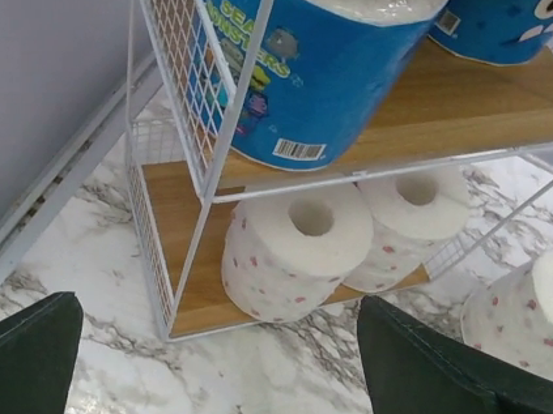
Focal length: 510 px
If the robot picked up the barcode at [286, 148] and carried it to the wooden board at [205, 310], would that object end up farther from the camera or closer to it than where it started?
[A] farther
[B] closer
A
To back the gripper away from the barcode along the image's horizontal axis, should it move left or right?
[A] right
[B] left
B
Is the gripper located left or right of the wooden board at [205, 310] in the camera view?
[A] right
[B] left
A
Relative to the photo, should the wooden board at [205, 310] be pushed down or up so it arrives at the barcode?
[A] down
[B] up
B
